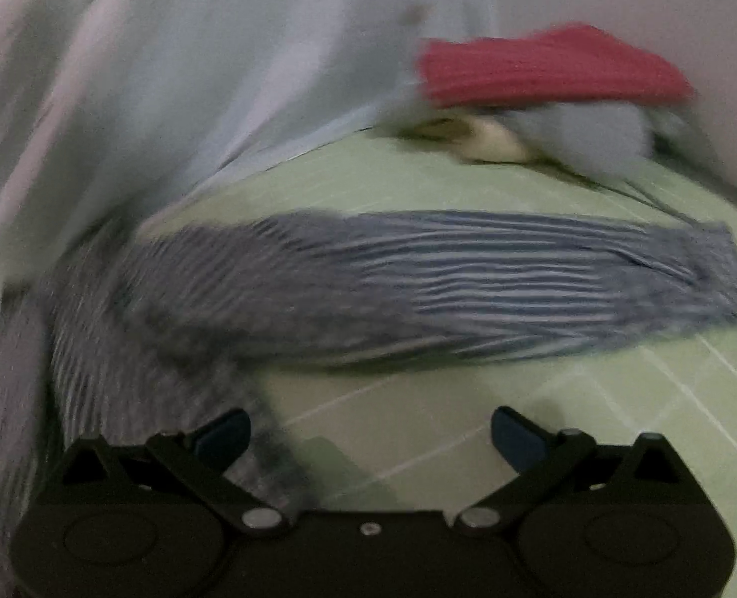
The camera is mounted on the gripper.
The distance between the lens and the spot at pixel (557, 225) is 242 mm.
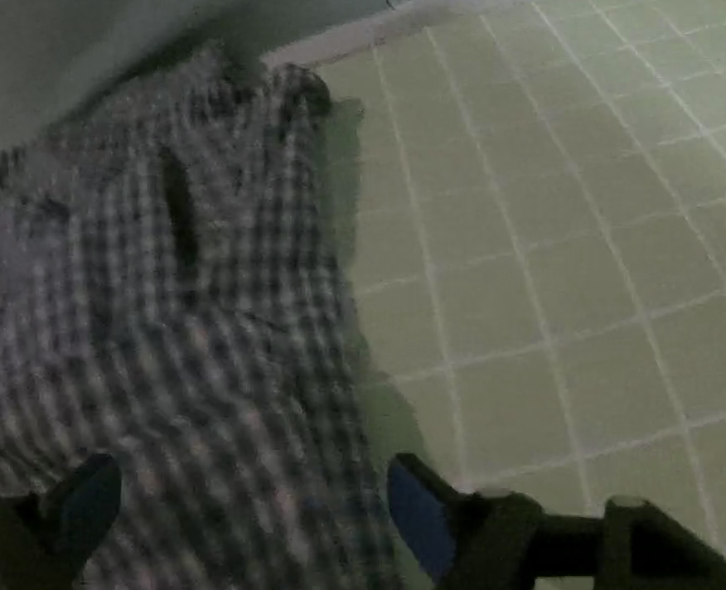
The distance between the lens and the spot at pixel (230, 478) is 168 mm.
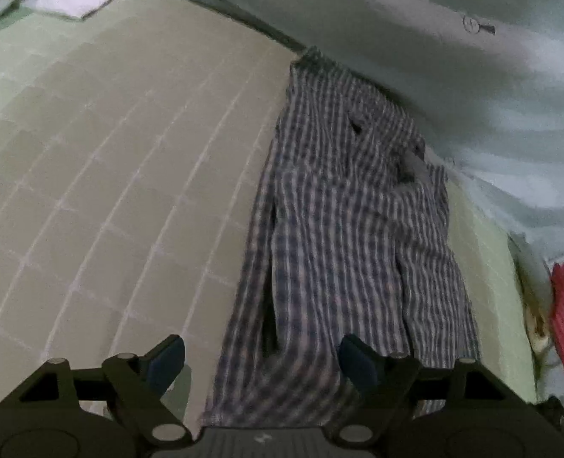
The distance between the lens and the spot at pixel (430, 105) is 431 mm.
